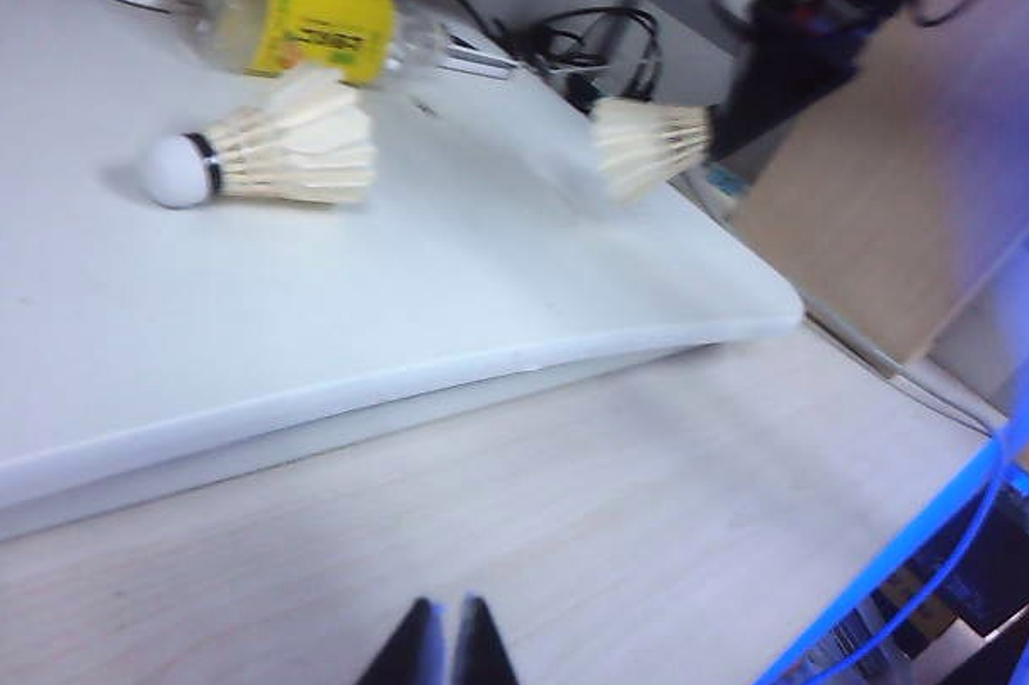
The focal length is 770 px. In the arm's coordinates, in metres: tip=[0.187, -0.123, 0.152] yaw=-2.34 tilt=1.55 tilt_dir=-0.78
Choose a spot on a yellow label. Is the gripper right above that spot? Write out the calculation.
Yellow label: pixel (329, 16)
Spot straight below the gripper: below the image
Offset right in the image ≈ -0.100 m
Offset up in the image ≈ 0.393 m
Image right, in the arm's axes = (cos(yaw), sin(yaw)) = (cos(-2.34), sin(-2.34)) = (-0.696, -0.718)
Image up, in the arm's axes = (-sin(yaw), cos(yaw)) = (0.718, -0.696)
Move = offset right · image right + offset up · image up = -0.100 · (-0.696, -0.718) + 0.393 · (0.718, -0.696) = (0.352, -0.202) m
New position = tip + move = (0.187, -0.123) + (0.352, -0.202) = (0.539, -0.325) m
Length of the move = √(0.352² + (-0.202)²) = 0.406 m
Lined up (within 0.02 m)? 0.406 ≥ 0.02, so no
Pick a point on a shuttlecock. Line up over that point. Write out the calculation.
Shuttlecock: pixel (301, 147)
Spot straight below the gripper: below the image
Offset right in the image ≈ -0.071 m
Offset up in the image ≈ 0.243 m
Image right, in the arm's axes = (cos(yaw), sin(yaw)) = (cos(-2.34), sin(-2.34)) = (-0.696, -0.718)
Image up, in the arm's axes = (-sin(yaw), cos(yaw)) = (0.718, -0.696)
Move = offset right · image right + offset up · image up = -0.071 · (-0.696, -0.718) + 0.243 · (0.718, -0.696) = (0.224, -0.118) m
New position = tip + move = (0.187, -0.123) + (0.224, -0.118) = (0.411, -0.241) m
Length of the move = √(0.224² + (-0.118)²) = 0.253 m
Already lined up (within 0.02 m)? 0.253 ≥ 0.02, so no
